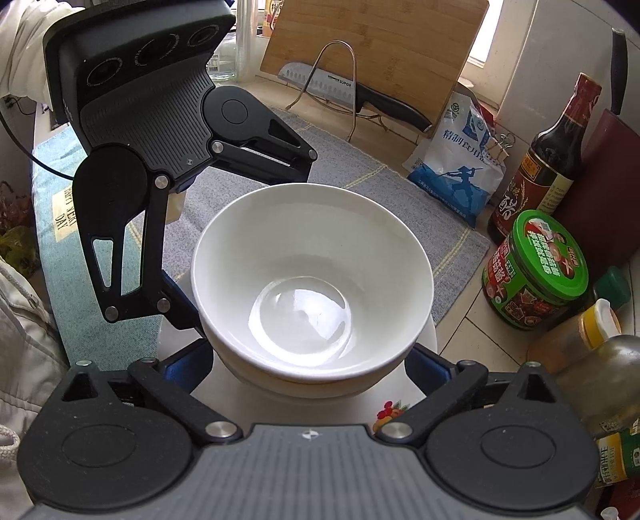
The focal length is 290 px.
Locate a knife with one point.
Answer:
(348, 92)

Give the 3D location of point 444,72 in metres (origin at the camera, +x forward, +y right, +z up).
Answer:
(0.304, 0.183, 0.274)

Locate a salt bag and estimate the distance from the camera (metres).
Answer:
(460,168), 0.316 metres

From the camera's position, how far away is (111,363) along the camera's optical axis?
19.1 centimetres

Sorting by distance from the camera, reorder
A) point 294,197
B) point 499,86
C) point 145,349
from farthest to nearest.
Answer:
point 499,86 → point 145,349 → point 294,197

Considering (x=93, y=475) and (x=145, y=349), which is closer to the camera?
(x=93, y=475)

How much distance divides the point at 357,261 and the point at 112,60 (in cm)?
15.3

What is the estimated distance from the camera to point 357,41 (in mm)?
350

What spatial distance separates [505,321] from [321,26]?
0.51 meters

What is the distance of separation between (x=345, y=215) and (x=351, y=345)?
2.51 inches

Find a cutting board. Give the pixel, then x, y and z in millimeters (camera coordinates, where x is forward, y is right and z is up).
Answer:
[372, 56], at (350, 95, 324)

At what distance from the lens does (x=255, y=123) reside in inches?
6.62

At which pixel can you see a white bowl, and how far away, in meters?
(312, 272), 0.156 meters

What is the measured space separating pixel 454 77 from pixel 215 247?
0.39 meters

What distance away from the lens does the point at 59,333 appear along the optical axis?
203mm

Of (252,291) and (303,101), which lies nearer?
(252,291)

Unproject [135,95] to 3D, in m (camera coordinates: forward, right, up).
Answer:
(0.117, -0.092, 0.095)

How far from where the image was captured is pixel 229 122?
0.516 ft

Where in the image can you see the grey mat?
(360,168)

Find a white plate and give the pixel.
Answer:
(288, 408)

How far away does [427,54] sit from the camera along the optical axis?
0.999 ft

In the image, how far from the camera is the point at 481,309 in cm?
25.9

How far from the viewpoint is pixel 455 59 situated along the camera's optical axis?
28.7 cm
